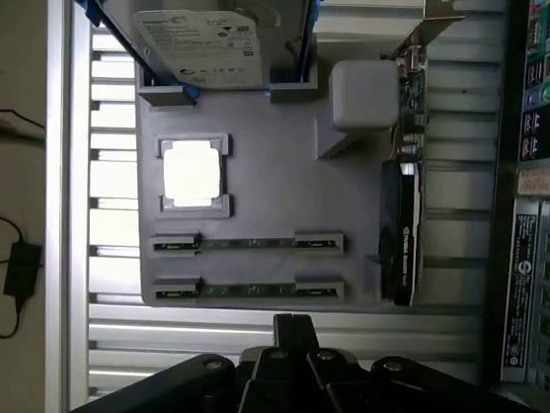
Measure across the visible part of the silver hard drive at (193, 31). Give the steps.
Real span ≈ 10.0 cm
Endpoints: (120, 31), (309, 31)
Span in pixels = 309 - 120 = 189 px
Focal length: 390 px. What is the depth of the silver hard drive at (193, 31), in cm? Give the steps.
Distance = focal length × real span / span in pixels = 390 × 10.0 / 189 = 20.6 cm
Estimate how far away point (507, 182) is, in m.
0.291
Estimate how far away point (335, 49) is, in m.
0.303
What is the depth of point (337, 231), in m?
0.305
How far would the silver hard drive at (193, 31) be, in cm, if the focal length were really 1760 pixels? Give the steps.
Distance = focal length × real span / span in pixels = 1760 × 10.0 / 189 = 93.1 cm
